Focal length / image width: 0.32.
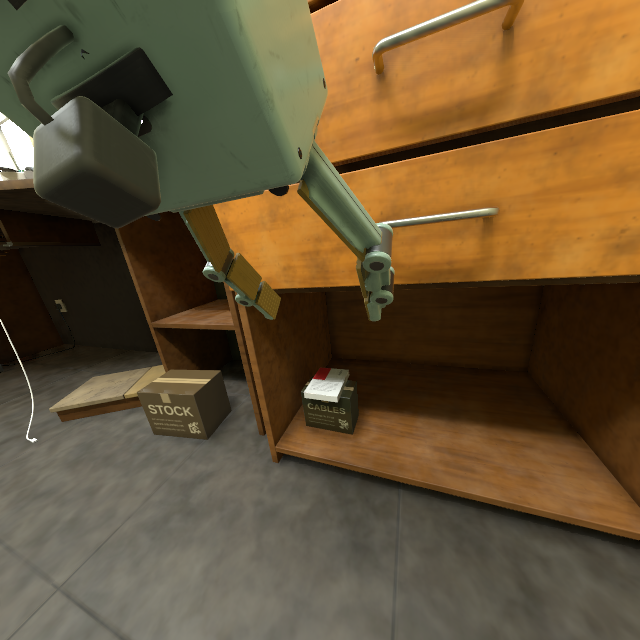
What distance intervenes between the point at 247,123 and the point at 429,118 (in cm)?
28.5

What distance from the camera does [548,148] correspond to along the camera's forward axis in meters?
0.244

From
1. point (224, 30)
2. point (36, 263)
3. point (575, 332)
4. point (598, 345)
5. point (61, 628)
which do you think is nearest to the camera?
point (224, 30)

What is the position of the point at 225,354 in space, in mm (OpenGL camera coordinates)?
(-466, -170, -1162)

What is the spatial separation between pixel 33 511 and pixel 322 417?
70.4 centimetres

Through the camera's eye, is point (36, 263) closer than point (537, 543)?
No

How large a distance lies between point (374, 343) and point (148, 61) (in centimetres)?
89.3

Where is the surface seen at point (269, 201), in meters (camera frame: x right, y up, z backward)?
(-0.078, 0.183, -0.364)

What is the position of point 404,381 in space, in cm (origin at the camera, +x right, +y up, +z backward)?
(28.0, -20.4, -78.2)

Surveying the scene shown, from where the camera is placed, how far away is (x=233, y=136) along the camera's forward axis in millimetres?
90

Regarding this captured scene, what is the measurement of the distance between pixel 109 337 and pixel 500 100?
2055 mm

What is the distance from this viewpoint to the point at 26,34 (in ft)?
0.241

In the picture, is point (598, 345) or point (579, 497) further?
point (598, 345)

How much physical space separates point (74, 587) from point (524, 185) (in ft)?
2.978

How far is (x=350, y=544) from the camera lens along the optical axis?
426 mm

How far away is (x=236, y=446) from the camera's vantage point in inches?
26.31

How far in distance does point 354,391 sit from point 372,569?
0.311 meters

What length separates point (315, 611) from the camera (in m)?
0.353

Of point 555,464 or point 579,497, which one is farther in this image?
point 555,464

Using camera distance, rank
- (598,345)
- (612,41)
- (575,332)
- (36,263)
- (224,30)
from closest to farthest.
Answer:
(224,30) < (612,41) < (598,345) < (575,332) < (36,263)

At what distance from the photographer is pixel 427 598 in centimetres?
35.4

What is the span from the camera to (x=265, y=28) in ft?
0.248

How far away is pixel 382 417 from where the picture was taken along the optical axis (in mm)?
638
